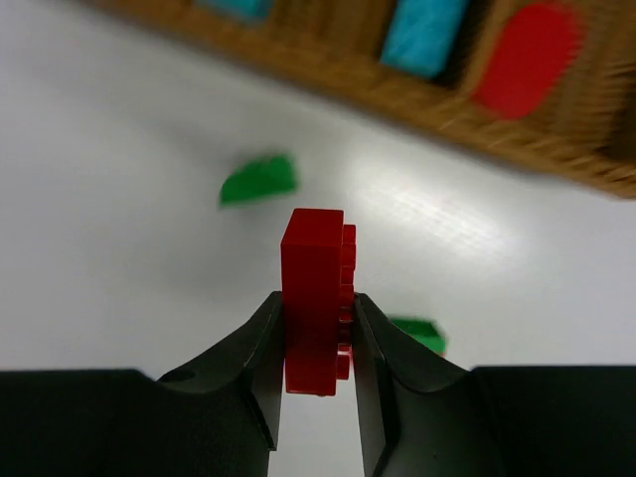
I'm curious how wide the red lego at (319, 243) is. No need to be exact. 0.02 metres.
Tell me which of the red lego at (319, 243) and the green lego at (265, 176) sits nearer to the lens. The red lego.
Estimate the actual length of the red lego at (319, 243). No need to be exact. 0.07 metres.
